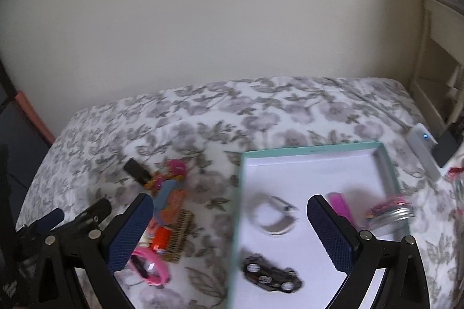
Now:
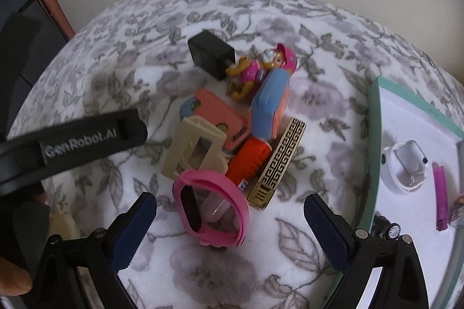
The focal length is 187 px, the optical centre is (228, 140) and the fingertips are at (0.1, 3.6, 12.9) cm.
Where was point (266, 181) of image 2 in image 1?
[172, 249]
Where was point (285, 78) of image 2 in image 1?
[169, 188]
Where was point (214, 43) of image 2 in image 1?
[136, 169]
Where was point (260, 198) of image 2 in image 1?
[172, 258]
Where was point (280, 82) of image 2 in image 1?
[163, 193]
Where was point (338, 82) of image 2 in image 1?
[222, 166]
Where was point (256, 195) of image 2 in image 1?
[169, 256]
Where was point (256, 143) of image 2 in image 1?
[161, 229]
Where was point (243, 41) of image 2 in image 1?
[159, 153]
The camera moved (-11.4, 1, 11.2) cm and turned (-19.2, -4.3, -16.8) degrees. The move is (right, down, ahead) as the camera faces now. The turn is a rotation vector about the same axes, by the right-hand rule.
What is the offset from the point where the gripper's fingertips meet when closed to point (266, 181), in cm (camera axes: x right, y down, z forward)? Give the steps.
Match in image 1: (172, 249)
Lens distortion: too large to triangulate
Estimated depth ≈ 13.2 cm
Right of the camera ≈ 2.8 cm
Down from the camera ≈ 3.0 cm
Offset = (right, down, depth) − fingertips = (2.8, 3.0, 13.2) − (0.1, 3.6, 12.9) = (2.7, -0.6, 0.3) cm
Between the fingers? maybe
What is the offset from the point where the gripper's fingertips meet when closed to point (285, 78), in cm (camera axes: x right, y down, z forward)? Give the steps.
Match in image 1: (169, 188)
Lens distortion: too large to triangulate
Estimated depth ≈ 14.7 cm
Right of the camera ≈ 4.8 cm
Down from the camera ≈ -5.3 cm
Offset = (right, down, depth) − fingertips = (4.8, -5.3, 14.7) − (0.1, 3.6, 12.9) = (4.7, -8.9, 1.8) cm
Between the fingers? no
